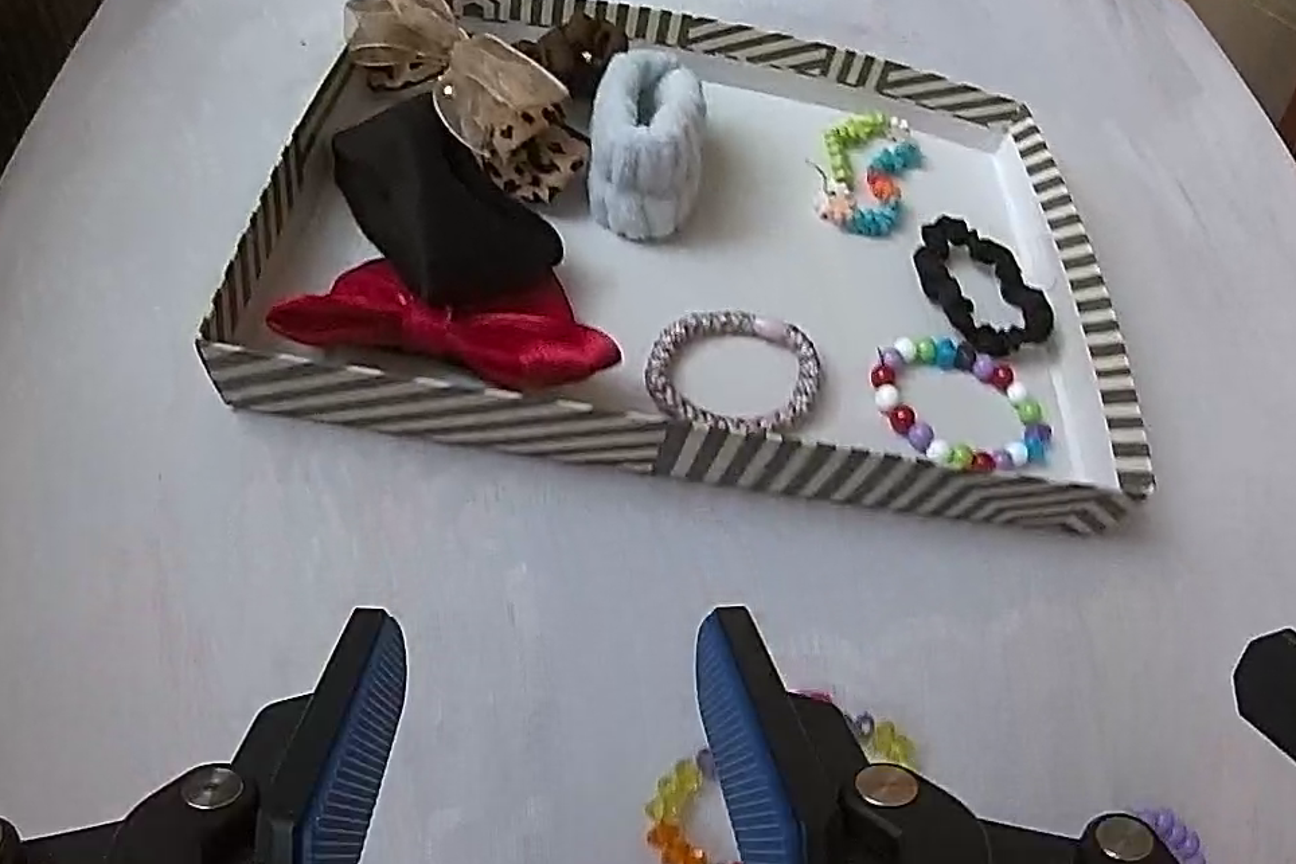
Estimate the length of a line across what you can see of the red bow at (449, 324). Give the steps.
True span ≈ 10.5 cm
Opposite edges: (271, 310), (610, 337)
Span in pixels = √((610 - 271)² + (337 - 310)²) = 340 px
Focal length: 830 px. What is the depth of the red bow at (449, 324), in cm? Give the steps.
Distance from the camera = focal length × true span / span in pixels = 830 × 10.5 / 340 = 25.6 cm
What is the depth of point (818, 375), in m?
0.28
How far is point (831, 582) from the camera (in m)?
0.25
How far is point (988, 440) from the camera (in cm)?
28.2
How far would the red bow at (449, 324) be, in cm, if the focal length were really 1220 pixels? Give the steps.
Distance from the camera = focal length × true span / span in pixels = 1220 × 10.5 / 340 = 37.7 cm
